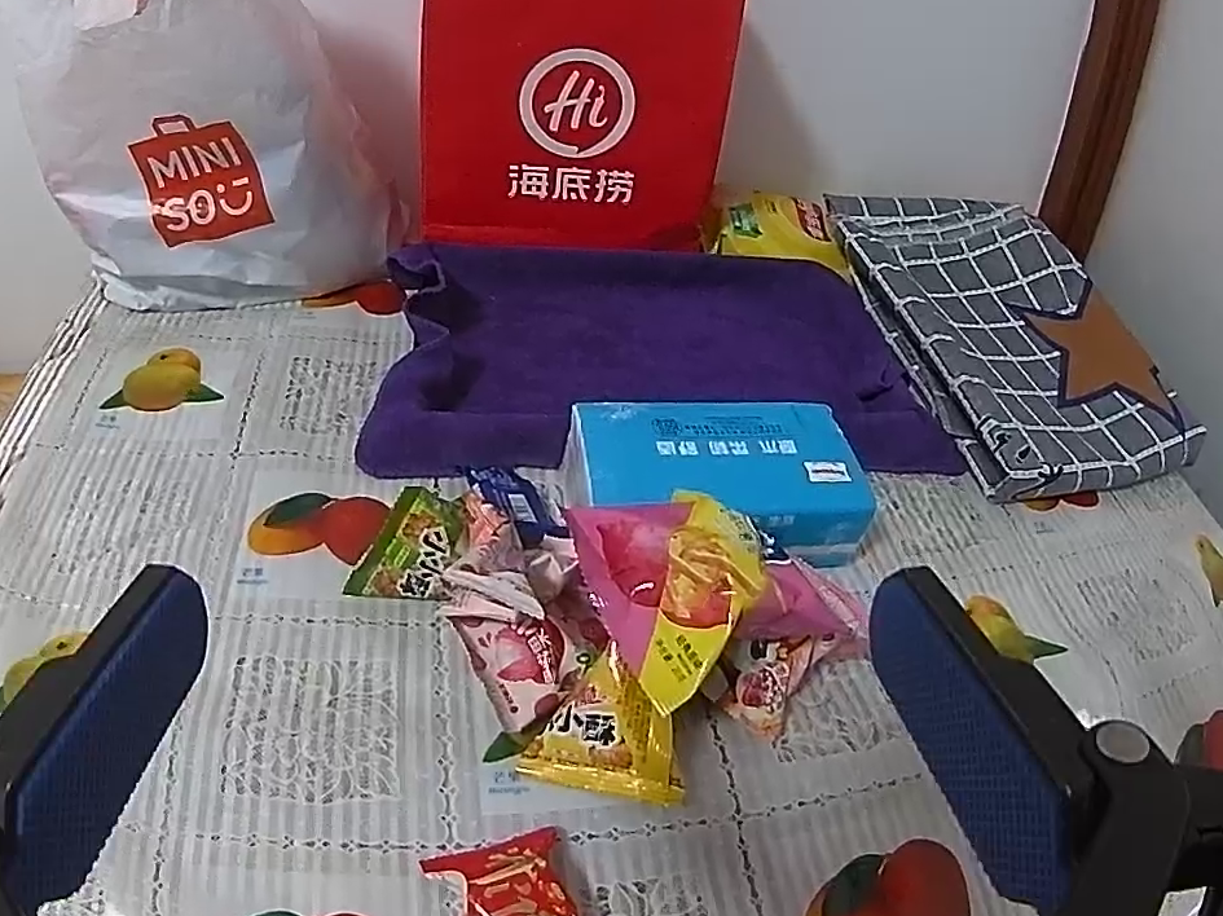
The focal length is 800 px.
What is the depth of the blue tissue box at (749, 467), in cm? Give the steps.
Actual span ≈ 16.8 cm
Edge pixels: (571, 421), (874, 500)
Span in pixels = √((874 - 571)² + (500 - 421)²) = 313 px
Depth = focal length · actual span / span in pixels = 800 · 16.8 / 313 = 42.9 cm
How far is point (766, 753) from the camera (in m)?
0.319
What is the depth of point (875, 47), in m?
0.672
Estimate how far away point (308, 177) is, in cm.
52.9
